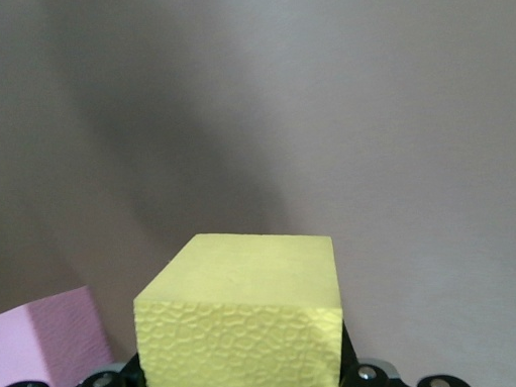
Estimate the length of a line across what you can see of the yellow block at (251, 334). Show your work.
Real span ~ 5.8 cm
Opposite edges: (136, 334), (340, 334)
Apparent span = 340 - 136 = 204 px
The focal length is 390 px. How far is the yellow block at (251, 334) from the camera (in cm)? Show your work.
Distance from the camera = focal length * real span / apparent span = 390 * 5.8 / 204 = 11.1 cm
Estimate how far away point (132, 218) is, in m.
0.276
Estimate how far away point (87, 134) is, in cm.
28.5
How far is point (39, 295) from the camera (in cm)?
28.1
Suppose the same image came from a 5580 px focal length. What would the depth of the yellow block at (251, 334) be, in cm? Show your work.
Distance from the camera = focal length * real span / apparent span = 5580 * 5.8 / 204 = 158.6 cm
